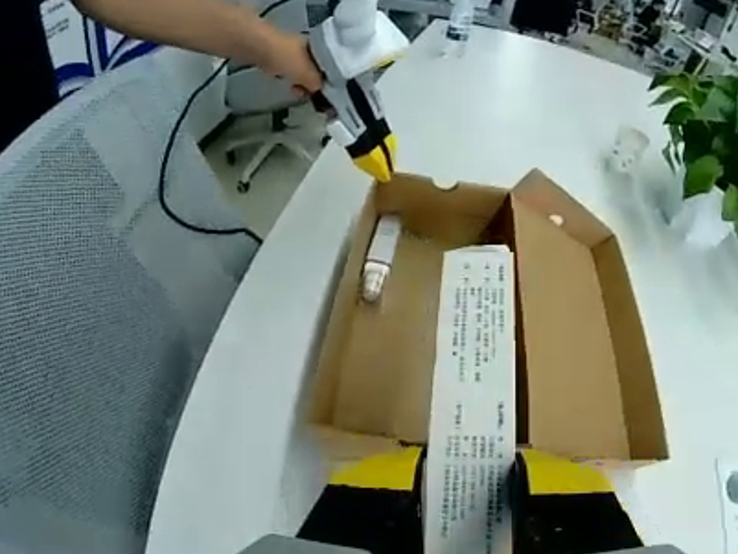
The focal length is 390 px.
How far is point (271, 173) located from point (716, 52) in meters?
5.650

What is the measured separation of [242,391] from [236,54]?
32.4 centimetres

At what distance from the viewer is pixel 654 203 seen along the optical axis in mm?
568

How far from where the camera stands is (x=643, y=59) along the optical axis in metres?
3.615

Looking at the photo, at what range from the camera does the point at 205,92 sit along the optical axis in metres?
1.800

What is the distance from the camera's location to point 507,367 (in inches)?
4.49

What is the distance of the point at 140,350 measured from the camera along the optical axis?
0.335 meters

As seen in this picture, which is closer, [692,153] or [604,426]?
[604,426]

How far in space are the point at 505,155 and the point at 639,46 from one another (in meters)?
5.526

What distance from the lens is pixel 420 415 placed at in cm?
33.7

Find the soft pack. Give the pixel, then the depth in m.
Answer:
(472, 403), 0.111 m

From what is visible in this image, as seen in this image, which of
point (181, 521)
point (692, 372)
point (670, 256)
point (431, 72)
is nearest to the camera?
point (181, 521)

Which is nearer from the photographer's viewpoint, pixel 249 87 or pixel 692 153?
pixel 692 153

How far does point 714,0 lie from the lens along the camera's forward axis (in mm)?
3028

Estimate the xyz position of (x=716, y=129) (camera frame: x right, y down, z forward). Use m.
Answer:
(0.480, -0.218, 0.358)

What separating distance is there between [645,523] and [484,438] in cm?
32.1

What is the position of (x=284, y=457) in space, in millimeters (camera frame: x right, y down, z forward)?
(-82, 156, 315)

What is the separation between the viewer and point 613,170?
24.84 inches
